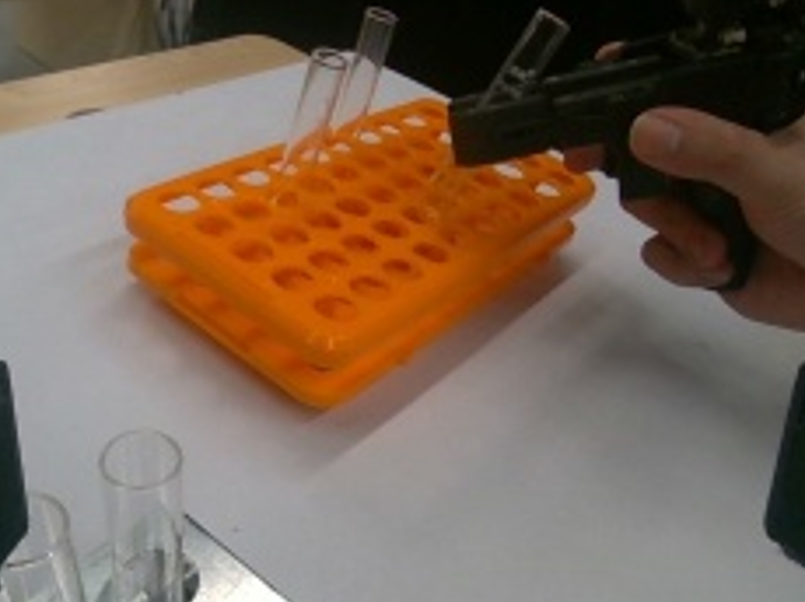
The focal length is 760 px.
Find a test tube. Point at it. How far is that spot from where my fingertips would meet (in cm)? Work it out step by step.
Where the fingertips would meet: at (381, 388), depth ≈ 11.2 cm
Test tube: at (138, 463), depth ≈ 14.3 cm
Forward = object depth - fingertip depth = 14.3 - 11.2 = 3.1 cm
Right of the fingertips ≈ -4.3 cm
Down from the fingertips ≈ 1.5 cm
Straight-line distance = √(forward² + right² + down²) = √(3.1² + (-4.3)² + 1.5²) = 5.5 cm
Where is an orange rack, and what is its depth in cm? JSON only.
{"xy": [323, 260], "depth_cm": 32.2}
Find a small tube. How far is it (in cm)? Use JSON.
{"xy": [327, 61], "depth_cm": 30.1}
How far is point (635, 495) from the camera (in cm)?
31.6
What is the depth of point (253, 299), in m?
0.292
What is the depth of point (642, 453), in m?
0.336
